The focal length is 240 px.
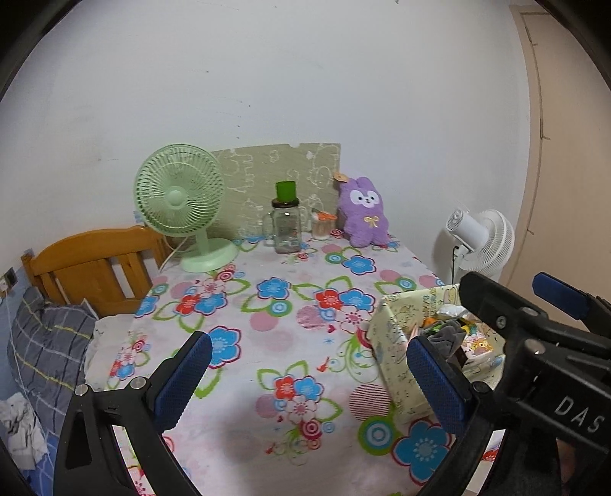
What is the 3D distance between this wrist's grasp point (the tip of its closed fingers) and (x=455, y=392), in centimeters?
8.6

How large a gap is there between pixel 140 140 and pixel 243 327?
629mm

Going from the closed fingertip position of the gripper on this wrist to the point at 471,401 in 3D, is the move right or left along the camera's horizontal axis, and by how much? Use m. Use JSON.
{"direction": "right", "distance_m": 0.057}

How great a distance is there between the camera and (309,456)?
0.680 feet

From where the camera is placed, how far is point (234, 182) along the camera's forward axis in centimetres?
64.0

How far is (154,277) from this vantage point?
719 mm

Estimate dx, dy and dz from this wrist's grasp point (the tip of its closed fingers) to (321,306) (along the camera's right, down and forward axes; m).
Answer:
(0.025, 0.041, 0.312)

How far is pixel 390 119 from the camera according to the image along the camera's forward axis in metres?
0.613

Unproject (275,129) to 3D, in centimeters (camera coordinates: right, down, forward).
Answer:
(-9.2, -39.2, 58.4)

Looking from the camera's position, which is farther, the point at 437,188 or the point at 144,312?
the point at 437,188

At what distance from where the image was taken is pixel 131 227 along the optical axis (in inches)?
23.38

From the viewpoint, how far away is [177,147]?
1.228 ft

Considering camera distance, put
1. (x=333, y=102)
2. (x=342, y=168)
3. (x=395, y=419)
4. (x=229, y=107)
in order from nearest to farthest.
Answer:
(x=395, y=419)
(x=229, y=107)
(x=333, y=102)
(x=342, y=168)

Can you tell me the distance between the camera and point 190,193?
16.57 inches

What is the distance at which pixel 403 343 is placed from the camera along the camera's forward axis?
238 millimetres

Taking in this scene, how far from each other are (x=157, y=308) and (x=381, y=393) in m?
0.467

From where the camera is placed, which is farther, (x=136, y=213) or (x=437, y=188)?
(x=437, y=188)

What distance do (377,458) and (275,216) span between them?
54.6 centimetres

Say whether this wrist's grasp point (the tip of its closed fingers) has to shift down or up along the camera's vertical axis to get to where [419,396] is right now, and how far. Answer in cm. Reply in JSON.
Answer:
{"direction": "down", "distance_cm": 9.8}

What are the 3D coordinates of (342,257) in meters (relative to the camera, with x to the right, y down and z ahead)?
(0.089, -0.023, 0.605)

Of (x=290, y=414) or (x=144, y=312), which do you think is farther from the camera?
(x=144, y=312)

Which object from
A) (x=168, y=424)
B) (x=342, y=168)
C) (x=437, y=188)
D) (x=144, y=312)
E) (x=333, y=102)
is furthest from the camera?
(x=437, y=188)

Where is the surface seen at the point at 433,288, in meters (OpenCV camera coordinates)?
(0.186, 0.032, 0.314)

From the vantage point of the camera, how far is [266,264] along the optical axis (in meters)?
0.580

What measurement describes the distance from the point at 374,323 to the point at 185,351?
28.4cm

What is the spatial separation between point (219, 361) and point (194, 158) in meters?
0.382

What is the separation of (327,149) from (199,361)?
682 mm
